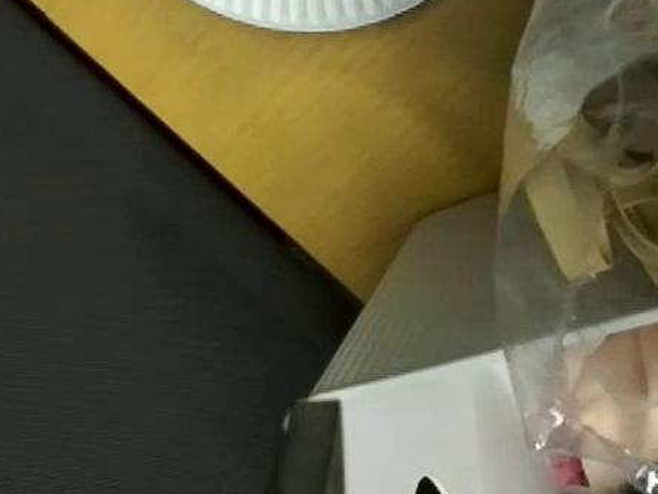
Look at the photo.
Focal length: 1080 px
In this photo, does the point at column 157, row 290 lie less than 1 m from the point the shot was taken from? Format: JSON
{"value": true}

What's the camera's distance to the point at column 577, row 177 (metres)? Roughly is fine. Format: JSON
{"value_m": 0.32}

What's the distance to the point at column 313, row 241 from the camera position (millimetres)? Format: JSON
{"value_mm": 589}

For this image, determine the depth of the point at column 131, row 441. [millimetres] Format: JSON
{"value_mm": 519}

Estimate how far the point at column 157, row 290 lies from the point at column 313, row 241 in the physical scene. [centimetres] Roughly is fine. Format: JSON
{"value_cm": 9}

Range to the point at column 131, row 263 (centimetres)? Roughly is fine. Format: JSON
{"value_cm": 56}

